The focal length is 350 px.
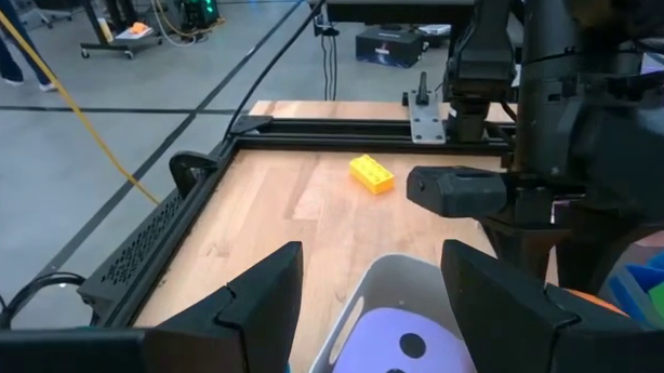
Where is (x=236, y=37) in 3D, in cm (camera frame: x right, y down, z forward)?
(-109.0, -170.0, 401.2)

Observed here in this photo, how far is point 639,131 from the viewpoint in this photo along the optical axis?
0.500 ft

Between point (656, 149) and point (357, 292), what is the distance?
0.195 m

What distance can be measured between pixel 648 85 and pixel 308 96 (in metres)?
2.662

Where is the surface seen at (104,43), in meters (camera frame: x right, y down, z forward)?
(-2.342, -1.469, 3.626)

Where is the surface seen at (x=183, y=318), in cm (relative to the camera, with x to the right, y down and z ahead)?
(-2.6, 2.3, 6.1)

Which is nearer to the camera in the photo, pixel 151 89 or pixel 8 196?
pixel 8 196

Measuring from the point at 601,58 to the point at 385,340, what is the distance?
0.655 feet

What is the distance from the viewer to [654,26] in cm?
13.4

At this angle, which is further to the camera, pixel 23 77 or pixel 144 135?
pixel 23 77

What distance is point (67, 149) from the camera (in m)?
2.321

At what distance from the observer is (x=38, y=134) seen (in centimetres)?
249.9

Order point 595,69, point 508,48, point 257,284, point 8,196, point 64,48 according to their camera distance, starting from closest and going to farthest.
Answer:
point 257,284
point 595,69
point 508,48
point 8,196
point 64,48

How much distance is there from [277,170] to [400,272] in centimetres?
29.0

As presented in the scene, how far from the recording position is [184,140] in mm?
2331

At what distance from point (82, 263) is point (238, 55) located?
2587mm

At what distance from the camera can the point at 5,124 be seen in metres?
2.641

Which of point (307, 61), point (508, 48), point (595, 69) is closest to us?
point (595, 69)

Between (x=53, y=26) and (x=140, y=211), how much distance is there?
14.950ft

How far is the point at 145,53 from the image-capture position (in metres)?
3.754

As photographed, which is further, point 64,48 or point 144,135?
point 64,48

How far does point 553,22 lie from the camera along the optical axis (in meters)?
0.177

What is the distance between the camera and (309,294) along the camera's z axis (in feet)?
1.174
